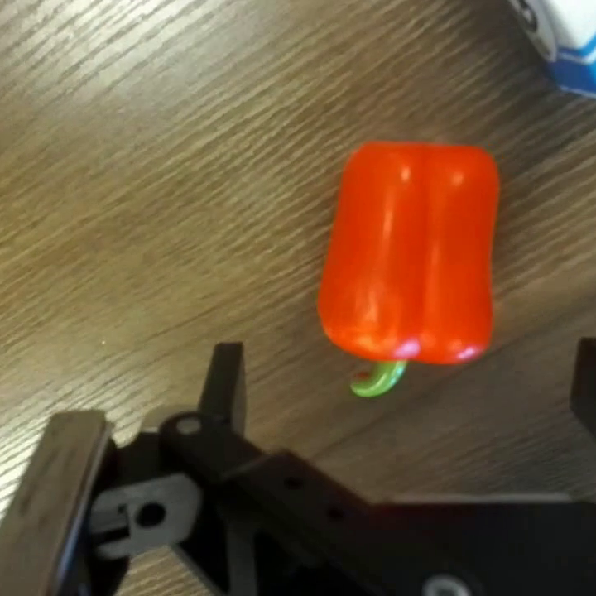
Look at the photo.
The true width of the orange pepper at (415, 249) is five centimetres.
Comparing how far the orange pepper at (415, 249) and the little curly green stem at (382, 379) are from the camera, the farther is the little curly green stem.
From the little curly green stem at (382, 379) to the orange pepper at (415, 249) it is six centimetres.
